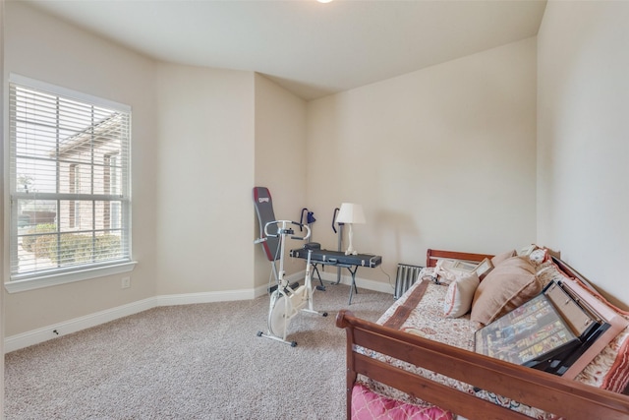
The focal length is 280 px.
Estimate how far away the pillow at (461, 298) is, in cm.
186.3
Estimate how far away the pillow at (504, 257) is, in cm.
237.4
